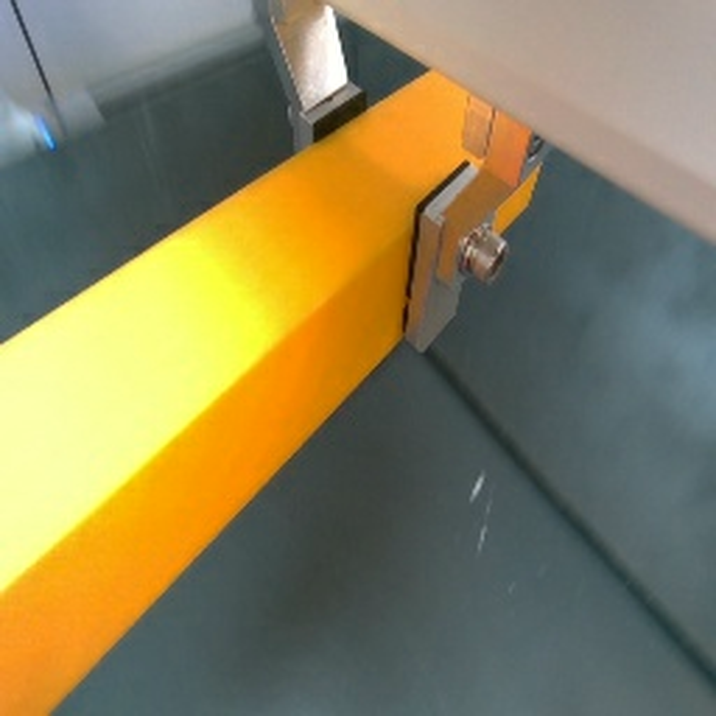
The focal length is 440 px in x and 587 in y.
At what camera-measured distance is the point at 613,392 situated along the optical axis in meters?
0.312

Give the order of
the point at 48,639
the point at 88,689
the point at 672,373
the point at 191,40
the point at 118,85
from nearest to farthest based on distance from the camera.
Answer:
the point at 48,639 < the point at 88,689 < the point at 672,373 < the point at 118,85 < the point at 191,40

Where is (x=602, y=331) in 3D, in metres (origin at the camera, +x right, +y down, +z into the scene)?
(0.184, -0.016, 0.316)

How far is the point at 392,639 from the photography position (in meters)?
0.287

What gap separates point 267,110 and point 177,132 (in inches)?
2.60

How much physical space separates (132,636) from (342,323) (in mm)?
269

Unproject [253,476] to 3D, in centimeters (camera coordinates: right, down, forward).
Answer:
(-2.3, 2.1, 10.4)

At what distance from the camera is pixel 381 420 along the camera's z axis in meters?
0.366

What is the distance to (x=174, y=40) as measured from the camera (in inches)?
26.85

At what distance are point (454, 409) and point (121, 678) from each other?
28.0 cm

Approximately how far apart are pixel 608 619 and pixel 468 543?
9.8 cm

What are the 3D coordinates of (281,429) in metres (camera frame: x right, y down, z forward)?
(-0.016, 0.012, 0.105)

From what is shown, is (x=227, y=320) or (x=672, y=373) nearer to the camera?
(x=227, y=320)

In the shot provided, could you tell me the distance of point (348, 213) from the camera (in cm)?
11.1

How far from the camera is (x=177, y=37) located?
26.92 inches

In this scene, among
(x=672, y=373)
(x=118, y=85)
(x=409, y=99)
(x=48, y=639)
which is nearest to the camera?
(x=48, y=639)

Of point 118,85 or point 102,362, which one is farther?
point 118,85

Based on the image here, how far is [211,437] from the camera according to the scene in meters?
0.087

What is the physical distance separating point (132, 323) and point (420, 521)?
27.2 cm

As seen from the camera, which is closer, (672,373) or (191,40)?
(672,373)

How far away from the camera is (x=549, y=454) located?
33.4 cm

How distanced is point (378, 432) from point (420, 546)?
7.7cm

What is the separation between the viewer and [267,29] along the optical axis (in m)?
0.119
